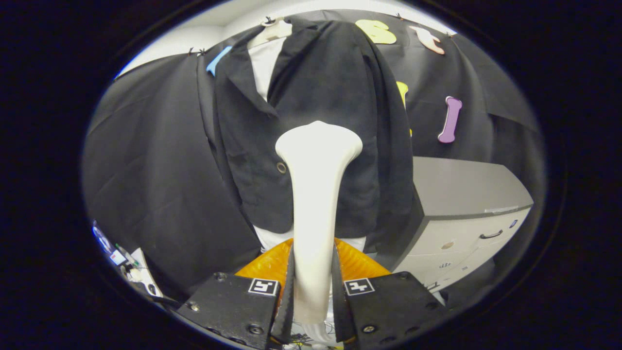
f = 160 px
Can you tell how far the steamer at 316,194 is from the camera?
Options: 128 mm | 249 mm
128 mm
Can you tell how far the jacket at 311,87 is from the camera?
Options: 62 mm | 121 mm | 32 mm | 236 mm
236 mm
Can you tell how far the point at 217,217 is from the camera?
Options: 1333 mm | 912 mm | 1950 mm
912 mm
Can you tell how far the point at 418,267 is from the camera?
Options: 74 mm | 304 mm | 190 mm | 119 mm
304 mm
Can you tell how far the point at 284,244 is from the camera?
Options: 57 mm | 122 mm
122 mm
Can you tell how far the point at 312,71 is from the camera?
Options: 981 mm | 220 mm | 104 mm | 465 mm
220 mm
